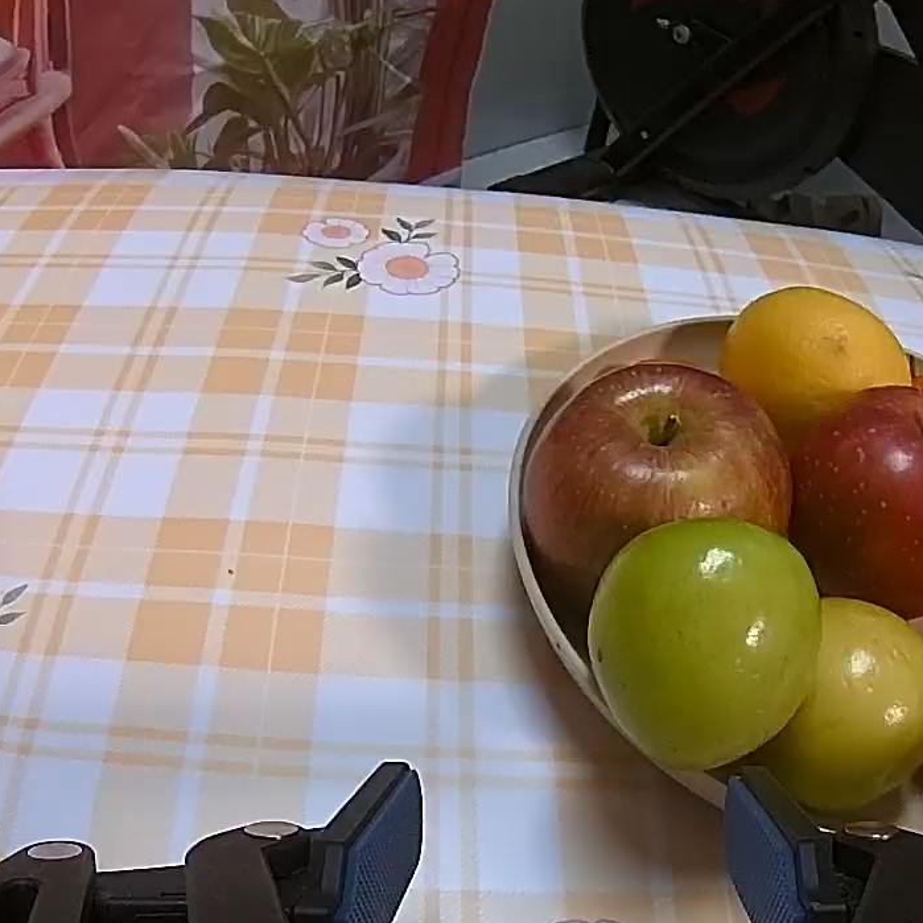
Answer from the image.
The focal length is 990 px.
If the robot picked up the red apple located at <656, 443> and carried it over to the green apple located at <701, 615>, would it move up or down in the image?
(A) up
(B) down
(B)
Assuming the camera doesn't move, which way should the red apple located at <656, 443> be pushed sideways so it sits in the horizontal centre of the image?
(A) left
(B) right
(A)
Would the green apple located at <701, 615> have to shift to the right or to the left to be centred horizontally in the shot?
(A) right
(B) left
(B)
